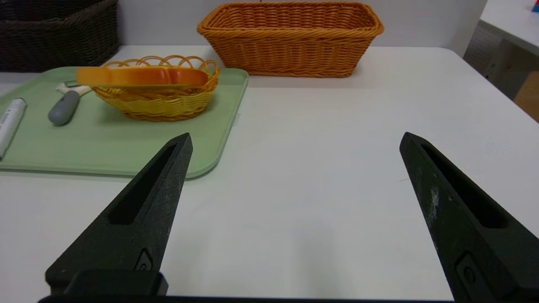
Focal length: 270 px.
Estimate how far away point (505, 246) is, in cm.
6.5
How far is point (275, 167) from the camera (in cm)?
30.3
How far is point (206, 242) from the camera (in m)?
0.233
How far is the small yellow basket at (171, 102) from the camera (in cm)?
33.1
